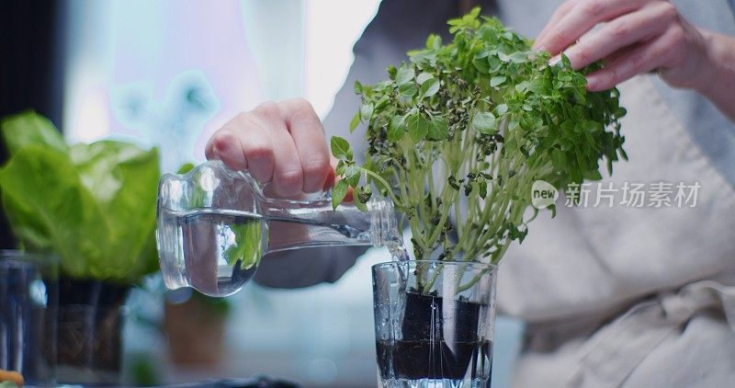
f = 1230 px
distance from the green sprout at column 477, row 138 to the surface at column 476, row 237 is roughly 7.5 centimetres
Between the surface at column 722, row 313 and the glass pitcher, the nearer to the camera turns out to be the glass pitcher.
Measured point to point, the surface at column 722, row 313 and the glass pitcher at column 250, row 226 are 43.3 centimetres apart.
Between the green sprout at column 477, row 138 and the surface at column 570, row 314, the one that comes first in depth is the green sprout at column 477, row 138.
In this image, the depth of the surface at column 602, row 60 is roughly 89.6 centimetres.
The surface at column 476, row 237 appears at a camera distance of 87.9 centimetres.
